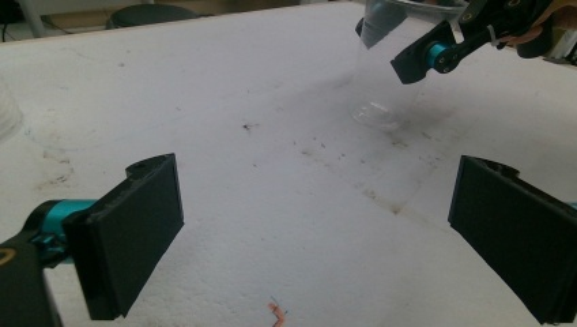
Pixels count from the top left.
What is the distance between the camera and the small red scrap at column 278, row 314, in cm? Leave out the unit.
12.2

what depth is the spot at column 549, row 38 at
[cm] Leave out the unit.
20.1

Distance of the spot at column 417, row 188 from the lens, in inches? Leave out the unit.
7.5

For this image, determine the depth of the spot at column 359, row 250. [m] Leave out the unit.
0.151

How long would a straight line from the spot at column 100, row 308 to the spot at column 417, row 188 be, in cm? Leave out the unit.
17.9

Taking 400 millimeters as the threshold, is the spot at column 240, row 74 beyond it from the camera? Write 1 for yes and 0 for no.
0

